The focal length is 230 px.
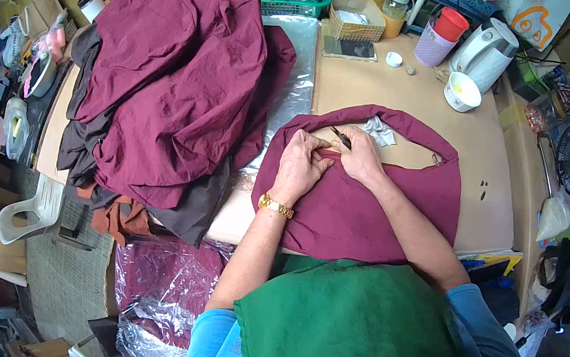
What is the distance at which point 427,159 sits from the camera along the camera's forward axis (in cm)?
42.7

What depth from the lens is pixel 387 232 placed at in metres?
0.379

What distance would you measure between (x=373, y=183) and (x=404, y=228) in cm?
9.1

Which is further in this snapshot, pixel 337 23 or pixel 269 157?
pixel 337 23

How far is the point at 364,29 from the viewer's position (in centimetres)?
45.8

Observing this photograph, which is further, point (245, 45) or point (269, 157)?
point (269, 157)

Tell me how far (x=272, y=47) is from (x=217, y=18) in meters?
0.117

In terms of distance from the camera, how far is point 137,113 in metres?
0.294

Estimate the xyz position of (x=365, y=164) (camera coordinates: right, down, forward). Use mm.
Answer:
(128, -22, 358)

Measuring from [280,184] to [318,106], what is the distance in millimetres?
198

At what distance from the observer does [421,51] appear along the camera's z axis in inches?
18.77

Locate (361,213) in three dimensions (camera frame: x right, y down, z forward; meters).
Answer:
(0.135, 0.063, 0.397)

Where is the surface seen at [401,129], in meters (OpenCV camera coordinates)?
(0.225, -0.094, 0.404)

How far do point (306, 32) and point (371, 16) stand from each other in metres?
0.207

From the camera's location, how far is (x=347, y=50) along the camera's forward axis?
0.497m

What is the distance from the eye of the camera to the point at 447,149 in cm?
38.4

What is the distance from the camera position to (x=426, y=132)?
398mm

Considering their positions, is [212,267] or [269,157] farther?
[212,267]

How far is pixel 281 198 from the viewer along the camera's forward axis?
36.4 cm

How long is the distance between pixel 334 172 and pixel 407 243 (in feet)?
0.596

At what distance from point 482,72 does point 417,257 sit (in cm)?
50.0
